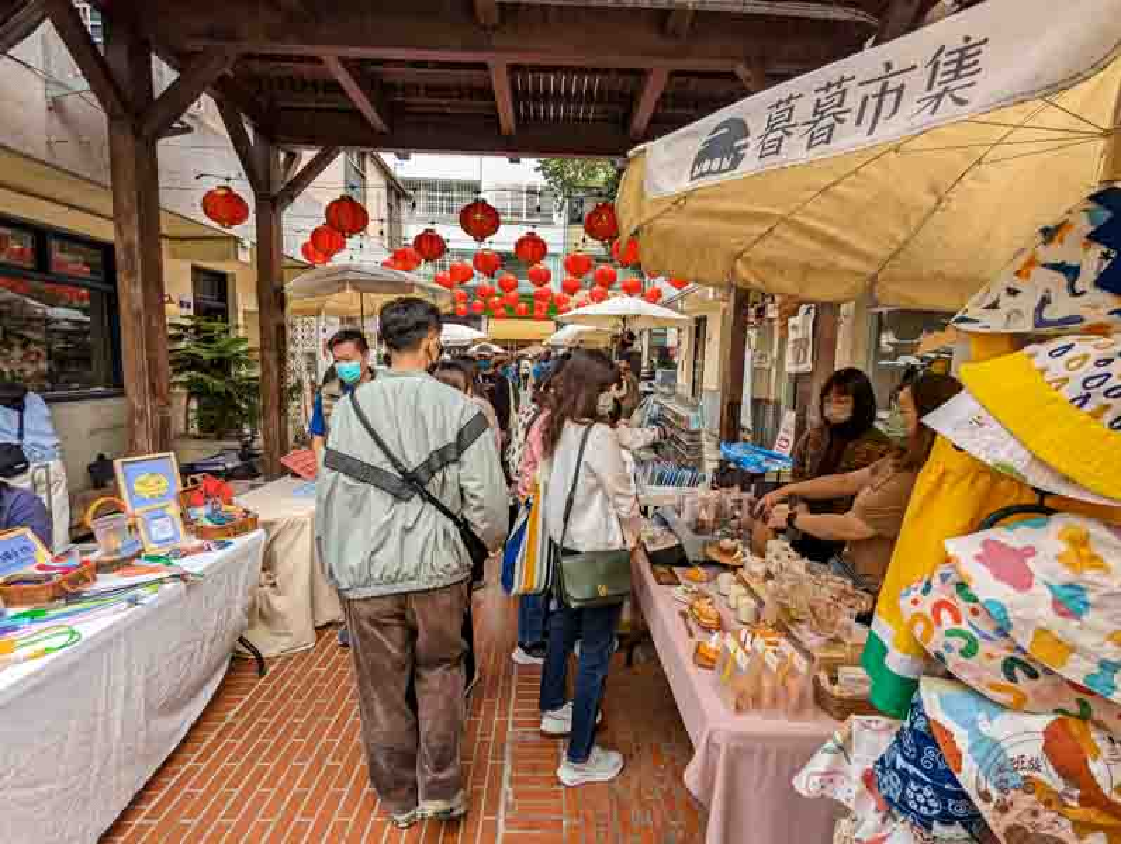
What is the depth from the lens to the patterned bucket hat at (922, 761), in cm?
110.2
